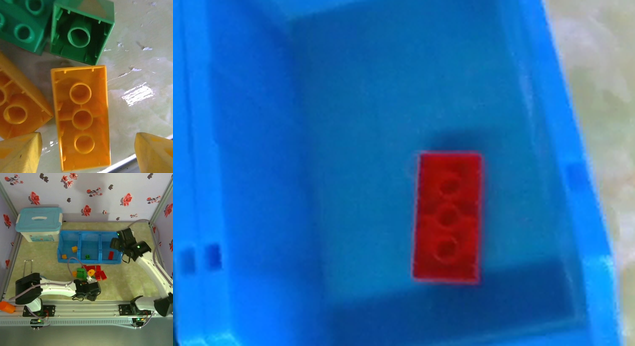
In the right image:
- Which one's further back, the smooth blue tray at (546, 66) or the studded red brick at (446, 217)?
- The studded red brick.
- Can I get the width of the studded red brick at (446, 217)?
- About 1.3in.
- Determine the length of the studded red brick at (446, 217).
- About 2.6in.
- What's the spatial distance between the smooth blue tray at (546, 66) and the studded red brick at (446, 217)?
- About 4.3in.
